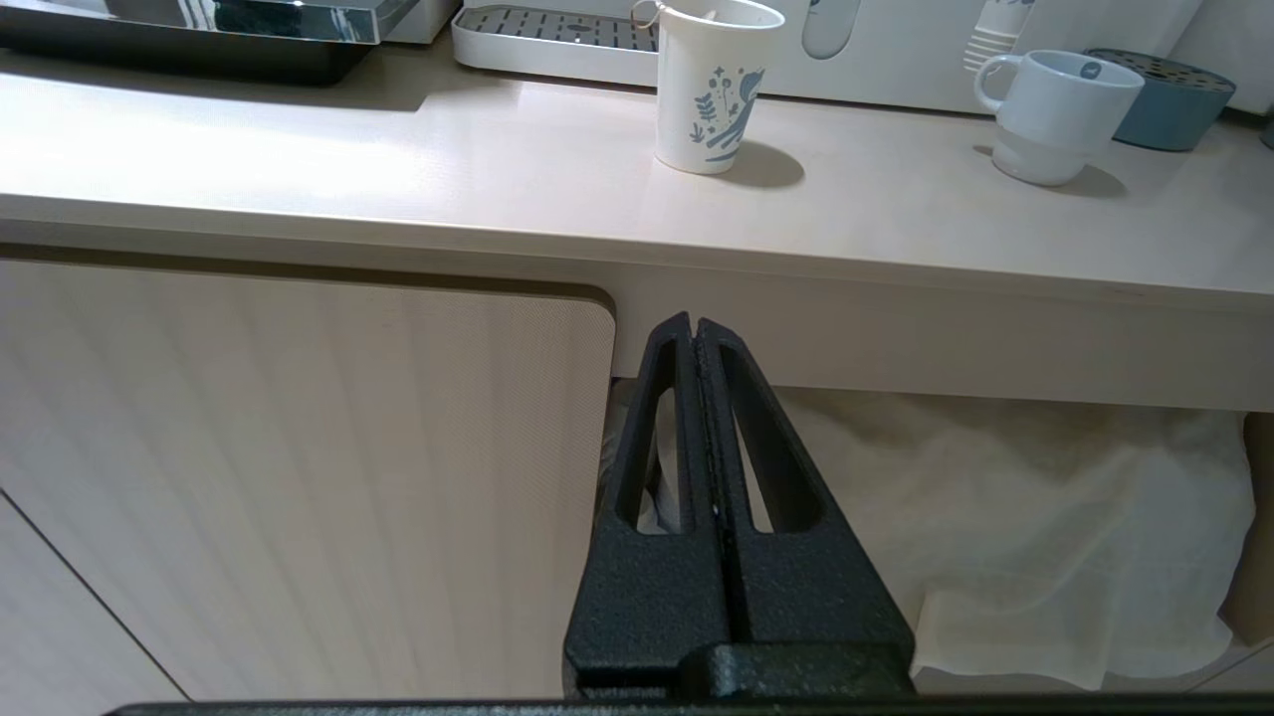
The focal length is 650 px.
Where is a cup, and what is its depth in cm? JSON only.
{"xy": [1068, 100], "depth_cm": 42.6}
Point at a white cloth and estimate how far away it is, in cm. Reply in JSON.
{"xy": [1050, 515], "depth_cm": 69.6}
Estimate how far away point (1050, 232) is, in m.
0.42
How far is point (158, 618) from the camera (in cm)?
56.8
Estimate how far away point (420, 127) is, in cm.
41.5
